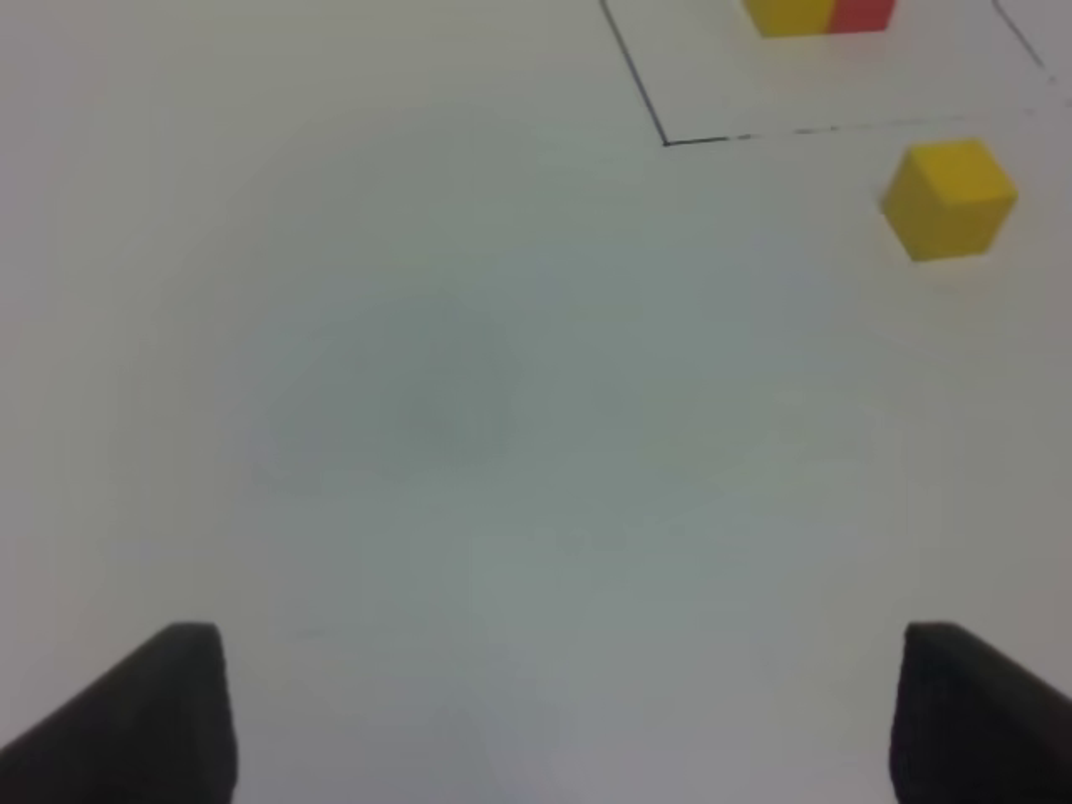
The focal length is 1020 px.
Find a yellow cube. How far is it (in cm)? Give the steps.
Pixel: (948, 200)
Endpoints: (942, 143), (956, 257)
Size in pixels = √((956 − 942)² + (257 − 143)²) = 115 px
Real size ≈ 5.5 cm
Distance from the camera = focal length × real size / size in pixels = 1020 × 5.5 / 115 = 48.8 cm
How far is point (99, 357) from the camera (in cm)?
45.1
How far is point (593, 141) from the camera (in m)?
0.540
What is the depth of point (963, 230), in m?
0.482
